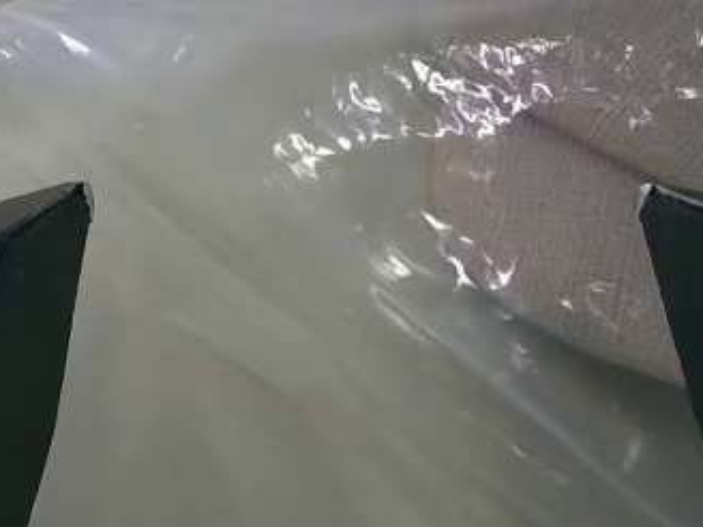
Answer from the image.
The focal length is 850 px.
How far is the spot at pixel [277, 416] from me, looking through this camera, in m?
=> Approximately 0.120 metres.
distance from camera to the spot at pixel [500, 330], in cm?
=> It's 12.9 centimetres away.
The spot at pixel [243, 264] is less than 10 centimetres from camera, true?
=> no
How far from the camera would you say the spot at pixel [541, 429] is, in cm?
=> Close to 12.1 centimetres.
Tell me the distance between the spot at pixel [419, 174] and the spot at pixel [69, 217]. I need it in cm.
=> It comes to 6.2 centimetres.
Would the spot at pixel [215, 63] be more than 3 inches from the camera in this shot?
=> yes
